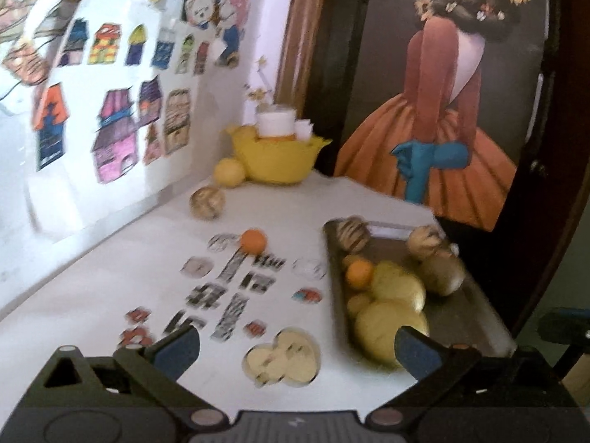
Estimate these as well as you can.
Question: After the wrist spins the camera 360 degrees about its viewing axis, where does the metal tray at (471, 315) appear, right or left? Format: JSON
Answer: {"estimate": "right"}

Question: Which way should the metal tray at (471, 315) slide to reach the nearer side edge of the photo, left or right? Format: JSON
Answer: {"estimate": "right"}

